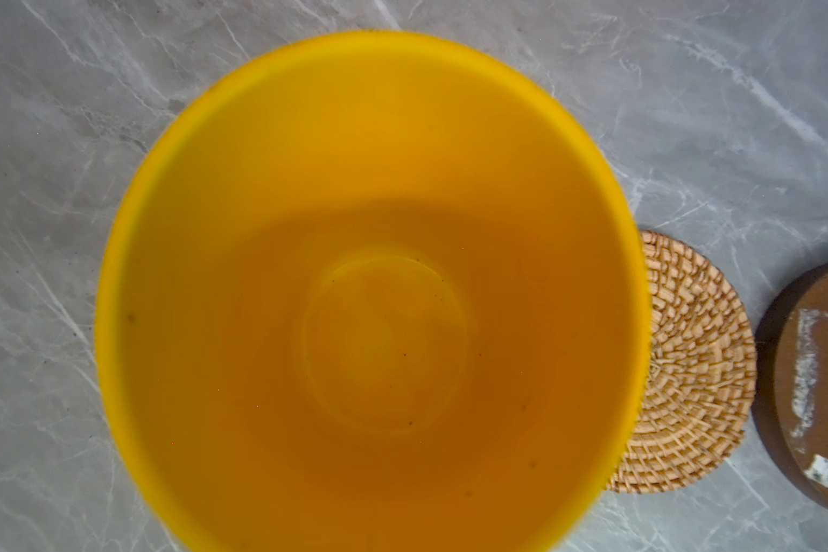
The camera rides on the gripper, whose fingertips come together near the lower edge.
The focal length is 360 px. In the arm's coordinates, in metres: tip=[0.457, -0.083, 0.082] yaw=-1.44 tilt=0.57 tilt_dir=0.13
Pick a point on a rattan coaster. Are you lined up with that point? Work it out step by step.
Rattan coaster: pixel (700, 389)
Where the gripper would land: (391, 526)
Gap right in the picture ≈ 0.133 m
Gap up in the picture ≈ 0.027 m
Picture right, in the arm's axes = (cos(yaw), sin(yaw)) = (cos(-1.44), sin(-1.44)) = (0.130, -0.991)
Picture up, in the arm's axes = (-sin(yaw), cos(yaw)) = (0.991, 0.130)
Move = gap right · picture right + gap up · picture up = 0.133 · (0.130, -0.991) + 0.027 · (0.991, 0.130) = (0.044, -0.128) m
Goal = tip + move = (0.457, -0.083) + (0.044, -0.128) = (0.501, -0.211) m
Distance to move = √(0.044² + (-0.128)²) = 0.135 m
Lined up (within 0.02 m)? 0.135 ≥ 0.02, so no
